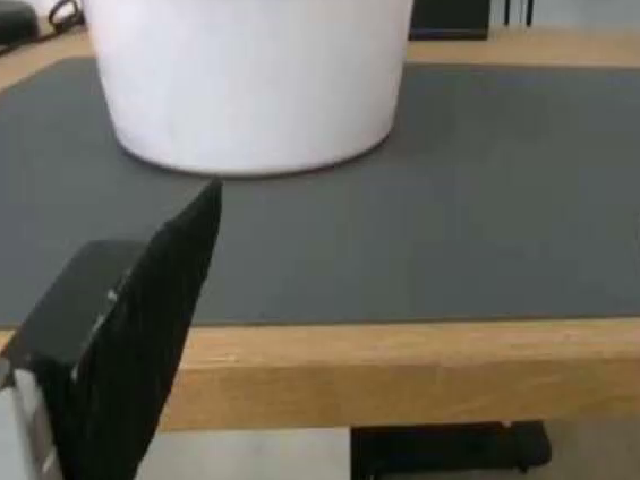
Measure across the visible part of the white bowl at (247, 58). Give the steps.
Physical size ≈ 18.2 cm
Edge pixels: (98, 60), (404, 56)
Size in pixels = √((404 − 98)² + (60 − 56)²) = 306 px
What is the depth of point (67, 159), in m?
0.339
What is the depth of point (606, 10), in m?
3.034
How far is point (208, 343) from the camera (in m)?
0.214
